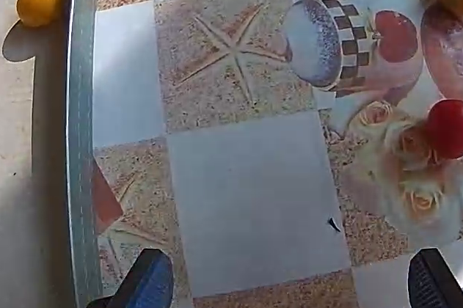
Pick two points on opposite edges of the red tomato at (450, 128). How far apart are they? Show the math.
Physical size ≈ 2.5 cm
Edge pixels: (441, 157), (460, 99)
Size in pixels = √((460 - 441)² + (157 - 99)²) = 61 px
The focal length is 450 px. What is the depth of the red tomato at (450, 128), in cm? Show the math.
Distance from the camera = focal length · physical size / size in pixels = 450 · 2.5 / 61 = 18.4 cm
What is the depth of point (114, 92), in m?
0.184
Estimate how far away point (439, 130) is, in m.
0.176
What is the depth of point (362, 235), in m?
0.177
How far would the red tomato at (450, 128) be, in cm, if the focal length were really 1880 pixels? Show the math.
Distance from the camera = focal length · physical size / size in pixels = 1880 · 2.5 / 61 = 77.0 cm
